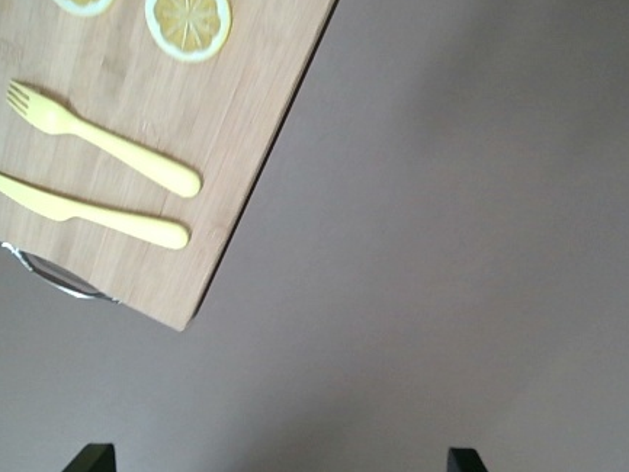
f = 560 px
does the surface at (x=523, y=267) sit further than 50 centimeters away from the lens
Answer yes or no.
no
If you measured straight from the surface at (x=523, y=267) to the surface at (x=92, y=260) with a ruler, what would you get in centimetres? Reply in plain English.
Going straight from the surface at (x=523, y=267) to the surface at (x=92, y=260) covers 34.6 centimeters.
For this image, determine the depth of the surface at (x=485, y=5). I need it in centimetres. Reply in plain English.
The camera sees the surface at (x=485, y=5) at a depth of 35.7 centimeters.
